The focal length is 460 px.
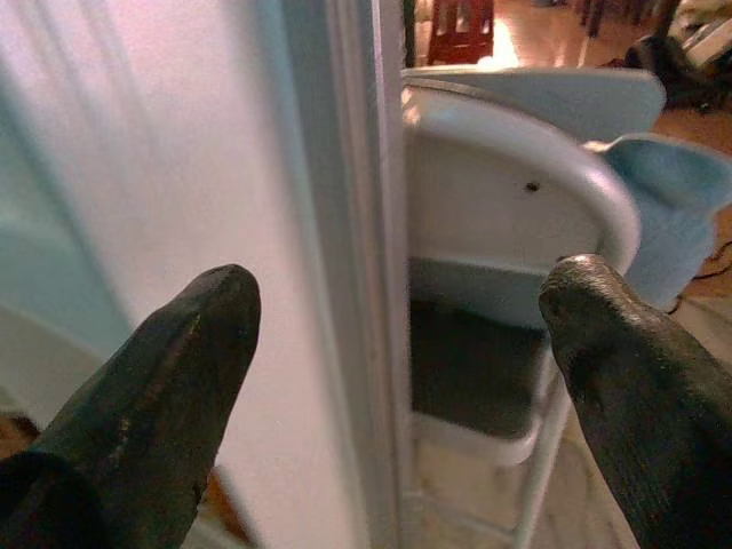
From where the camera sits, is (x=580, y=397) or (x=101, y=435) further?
(x=580, y=397)

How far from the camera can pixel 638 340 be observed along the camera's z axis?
2.77 inches

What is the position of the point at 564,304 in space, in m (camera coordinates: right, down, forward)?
(0.039, 0.007, 0.091)

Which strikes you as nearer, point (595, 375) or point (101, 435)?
point (101, 435)

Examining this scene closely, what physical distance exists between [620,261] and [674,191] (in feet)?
0.236

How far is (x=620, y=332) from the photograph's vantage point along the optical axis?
7.4 cm

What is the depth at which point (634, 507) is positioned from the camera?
0.226 feet

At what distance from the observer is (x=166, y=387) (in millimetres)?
64

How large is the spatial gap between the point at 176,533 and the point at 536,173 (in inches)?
8.22

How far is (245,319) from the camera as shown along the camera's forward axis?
0.300ft

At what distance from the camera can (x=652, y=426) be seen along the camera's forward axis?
2.58 inches

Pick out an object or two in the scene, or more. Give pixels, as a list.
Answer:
- white folding chair (503, 262)

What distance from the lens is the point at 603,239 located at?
254 millimetres

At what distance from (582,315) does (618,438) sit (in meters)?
0.022

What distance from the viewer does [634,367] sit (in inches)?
2.74

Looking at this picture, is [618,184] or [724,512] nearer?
[724,512]

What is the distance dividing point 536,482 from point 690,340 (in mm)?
513

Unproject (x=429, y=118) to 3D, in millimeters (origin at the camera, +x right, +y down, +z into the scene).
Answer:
(28, -67, 203)
